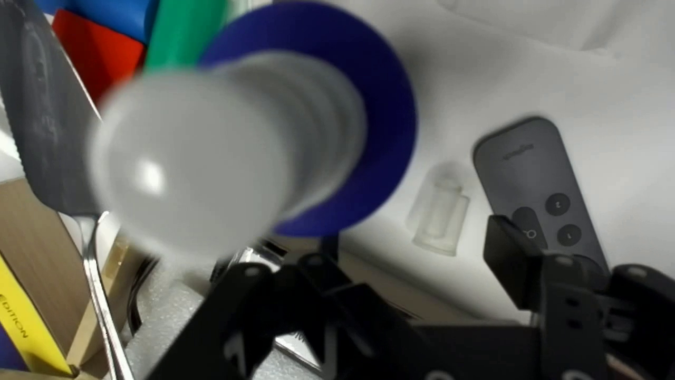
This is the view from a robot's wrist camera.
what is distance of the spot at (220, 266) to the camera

8.6 inches

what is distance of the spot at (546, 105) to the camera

8.1 inches

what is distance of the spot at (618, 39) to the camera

7.7 inches

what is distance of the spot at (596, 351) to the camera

3.0 inches

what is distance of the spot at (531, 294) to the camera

5.2 inches

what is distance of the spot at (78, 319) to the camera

9.1 inches

